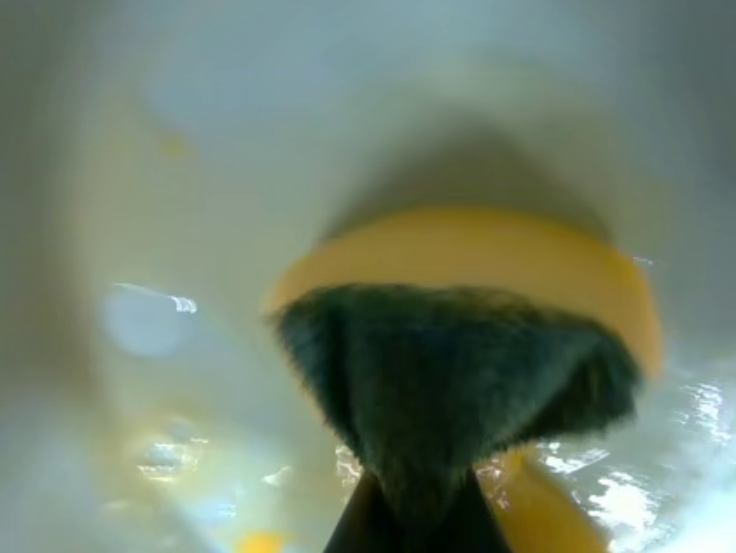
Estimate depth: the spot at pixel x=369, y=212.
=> The depth is 95 mm.
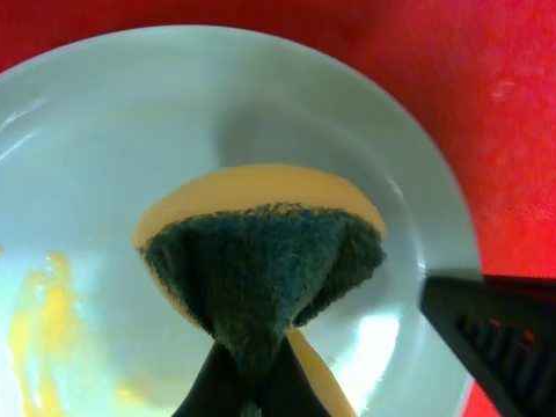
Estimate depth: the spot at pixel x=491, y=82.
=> The depth is 151 mm.
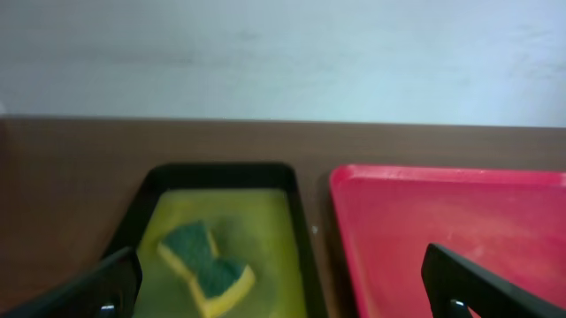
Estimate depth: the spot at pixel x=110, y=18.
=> The depth is 519 mm.
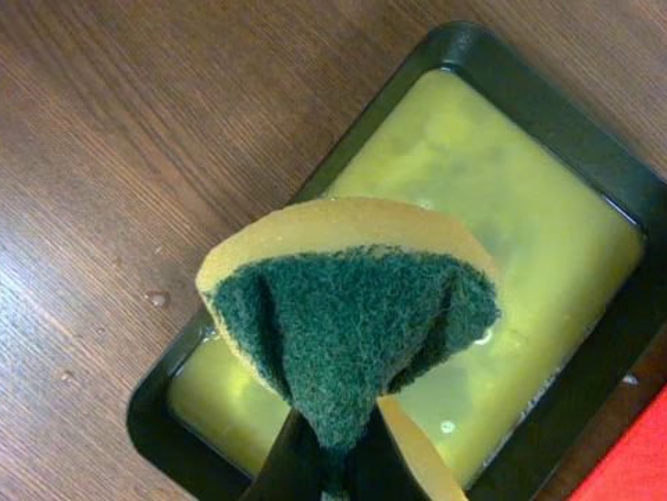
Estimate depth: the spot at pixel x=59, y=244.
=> The depth is 259 mm.
